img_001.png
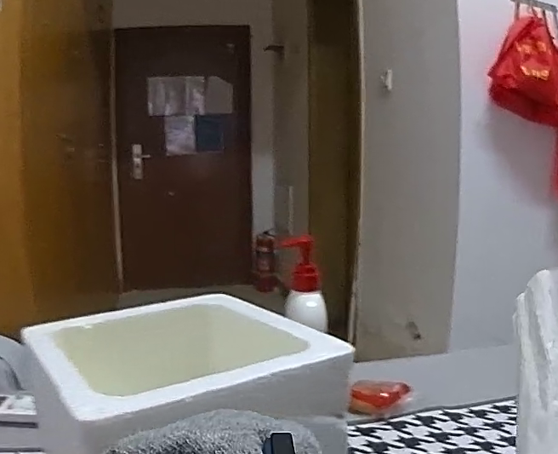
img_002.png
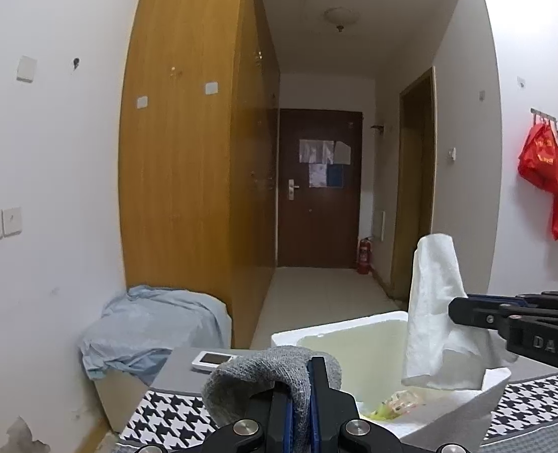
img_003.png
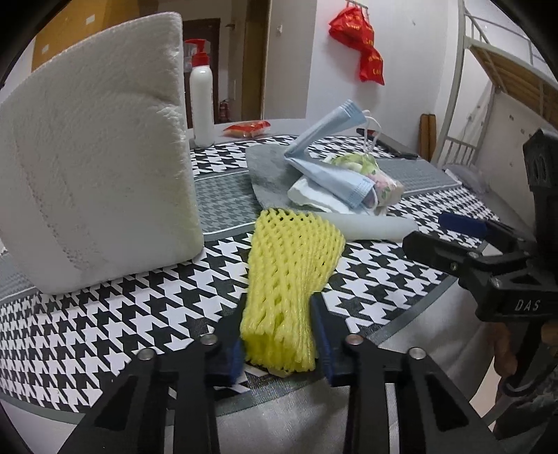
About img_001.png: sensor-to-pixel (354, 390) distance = 0.6 m
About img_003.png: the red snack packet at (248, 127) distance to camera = 0.4 m
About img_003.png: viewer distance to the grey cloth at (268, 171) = 0.2 m
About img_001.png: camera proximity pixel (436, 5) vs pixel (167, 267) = pixel (436, 5)
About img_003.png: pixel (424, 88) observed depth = 1.3 m
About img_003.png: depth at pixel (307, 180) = 0.2 m
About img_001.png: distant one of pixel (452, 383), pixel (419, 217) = pixel (419, 217)
